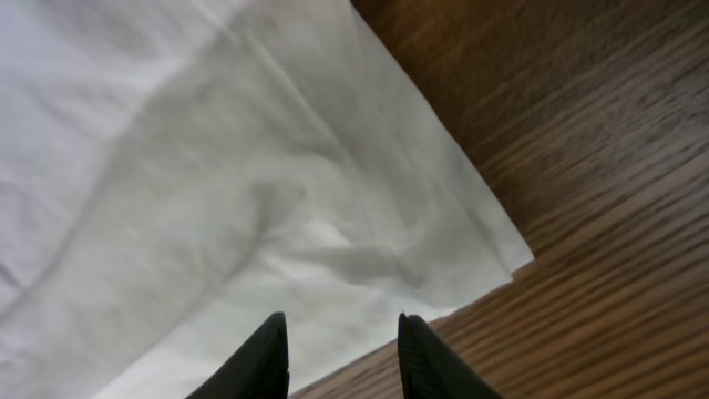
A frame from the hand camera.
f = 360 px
Checking: how far is the white fabric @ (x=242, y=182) from my camera right now? No need to be exact.
5 inches.
Align with the white fabric: left or right?
Left.
Please tell me how far I should go up or down in the end effector's frame to center on the white fabric. No need to be exact.
Up 1 inch.
